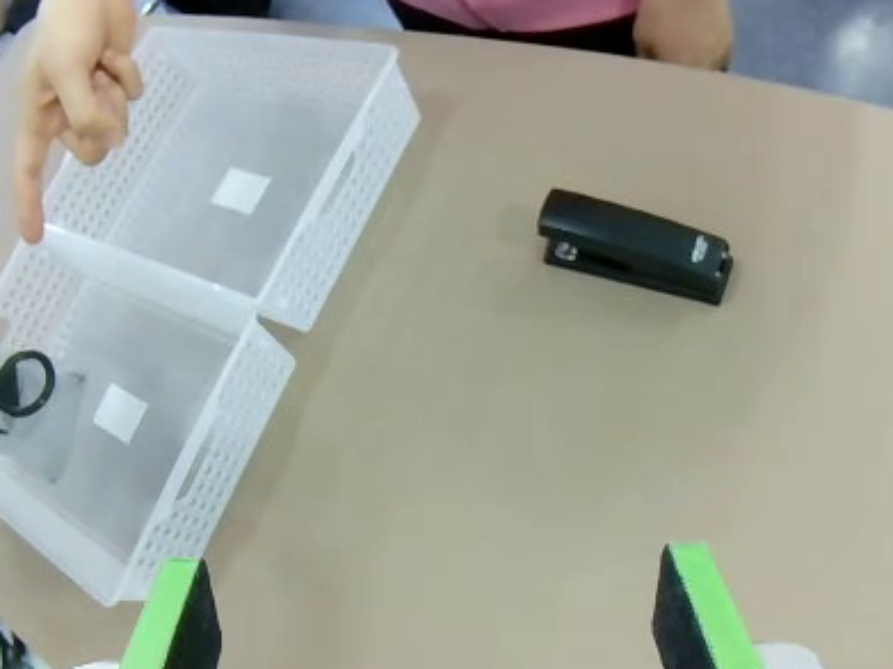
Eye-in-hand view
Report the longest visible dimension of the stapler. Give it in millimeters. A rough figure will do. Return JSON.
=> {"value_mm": 117}
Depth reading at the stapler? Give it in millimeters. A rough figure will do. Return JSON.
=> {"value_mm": 467}
